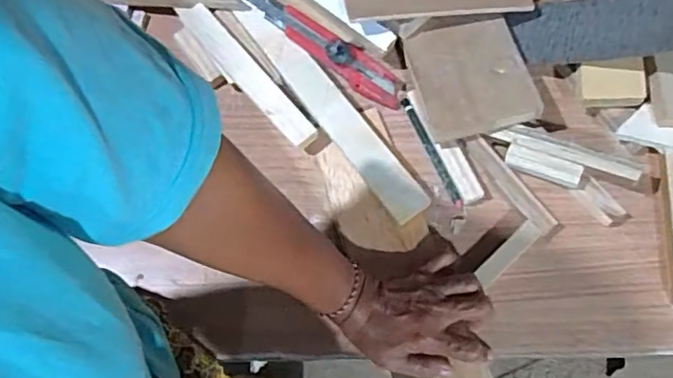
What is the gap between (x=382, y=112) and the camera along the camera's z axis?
1.806 ft

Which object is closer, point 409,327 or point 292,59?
point 409,327

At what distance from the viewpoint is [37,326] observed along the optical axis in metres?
0.203

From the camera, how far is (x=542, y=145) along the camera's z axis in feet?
1.645

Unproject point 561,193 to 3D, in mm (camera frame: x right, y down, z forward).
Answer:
(199, 4, 508)

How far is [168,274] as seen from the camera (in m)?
0.507

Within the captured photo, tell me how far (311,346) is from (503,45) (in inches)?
12.57

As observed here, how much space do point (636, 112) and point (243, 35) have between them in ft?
1.217

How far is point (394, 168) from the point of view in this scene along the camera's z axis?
1.638 ft

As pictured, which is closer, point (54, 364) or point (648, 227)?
point (54, 364)

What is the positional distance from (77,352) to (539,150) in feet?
1.333

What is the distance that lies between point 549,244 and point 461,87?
15.6 centimetres

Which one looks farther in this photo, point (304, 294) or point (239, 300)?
point (239, 300)

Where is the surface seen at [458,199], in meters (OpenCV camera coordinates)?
(0.108, 0.009, 0.508)

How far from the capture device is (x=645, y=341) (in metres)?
0.461

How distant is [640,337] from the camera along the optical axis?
46.3 centimetres

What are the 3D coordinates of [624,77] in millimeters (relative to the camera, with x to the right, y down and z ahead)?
(252, -97, 503)

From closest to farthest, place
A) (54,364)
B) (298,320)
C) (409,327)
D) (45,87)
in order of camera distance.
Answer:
(45,87)
(54,364)
(409,327)
(298,320)

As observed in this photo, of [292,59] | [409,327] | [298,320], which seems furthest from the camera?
[292,59]

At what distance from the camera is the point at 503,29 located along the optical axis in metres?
0.537

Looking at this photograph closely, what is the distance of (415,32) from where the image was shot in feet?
1.783

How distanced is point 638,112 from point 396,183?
22.2 centimetres

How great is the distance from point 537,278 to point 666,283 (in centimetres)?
10.4
